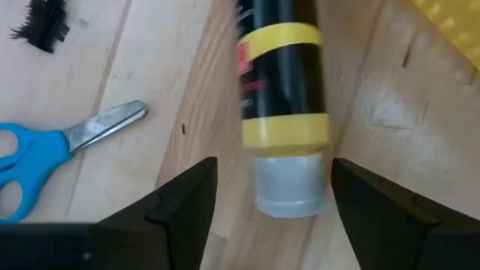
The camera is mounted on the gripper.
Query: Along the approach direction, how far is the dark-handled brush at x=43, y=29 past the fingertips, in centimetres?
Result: The axial distance from the jaws to the dark-handled brush at x=43, y=29 is 6.2cm.
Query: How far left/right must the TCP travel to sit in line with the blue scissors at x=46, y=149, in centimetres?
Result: The lateral move that lines the hand up with the blue scissors at x=46, y=149 is 11.7cm left.
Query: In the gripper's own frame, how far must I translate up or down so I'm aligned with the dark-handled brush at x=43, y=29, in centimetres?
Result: The up/down move of the end effector in its own frame that lines it up with the dark-handled brush at x=43, y=29 is 5.0cm up.
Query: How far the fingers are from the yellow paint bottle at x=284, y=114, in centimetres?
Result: Right now, the yellow paint bottle at x=284, y=114 is 2.7cm from the gripper tips.
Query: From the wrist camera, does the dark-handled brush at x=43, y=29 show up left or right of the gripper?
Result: Relative to the end effector, the dark-handled brush at x=43, y=29 falls on the left.
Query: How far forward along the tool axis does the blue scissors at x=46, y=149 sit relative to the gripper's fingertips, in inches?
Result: To be level with the blue scissors at x=46, y=149, the gripper must still advance 1.3in.
